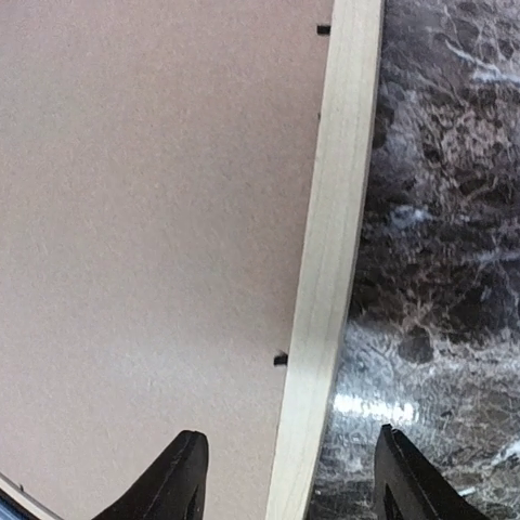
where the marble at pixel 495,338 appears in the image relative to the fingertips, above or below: above
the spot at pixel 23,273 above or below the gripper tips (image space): above
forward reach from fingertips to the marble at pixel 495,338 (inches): 2.0
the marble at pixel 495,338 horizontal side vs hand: right
